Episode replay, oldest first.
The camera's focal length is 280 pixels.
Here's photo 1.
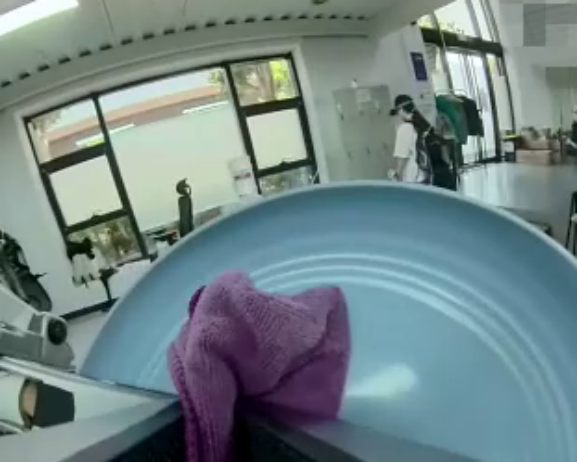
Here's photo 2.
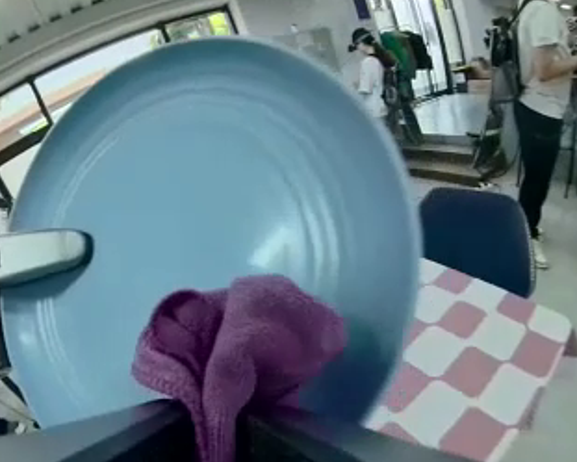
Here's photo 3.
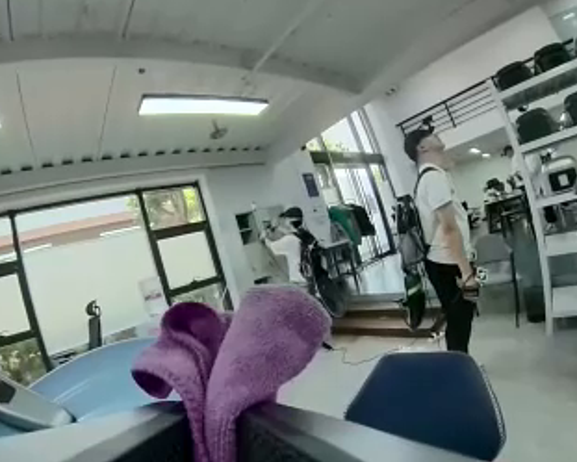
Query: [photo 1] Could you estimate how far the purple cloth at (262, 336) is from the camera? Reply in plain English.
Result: Maybe 0.09 m.
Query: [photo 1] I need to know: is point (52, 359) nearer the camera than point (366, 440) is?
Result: No.
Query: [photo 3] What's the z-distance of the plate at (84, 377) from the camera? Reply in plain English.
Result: The depth is 0.19 m.
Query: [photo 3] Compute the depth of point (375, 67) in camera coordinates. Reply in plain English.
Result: 3.10 m.
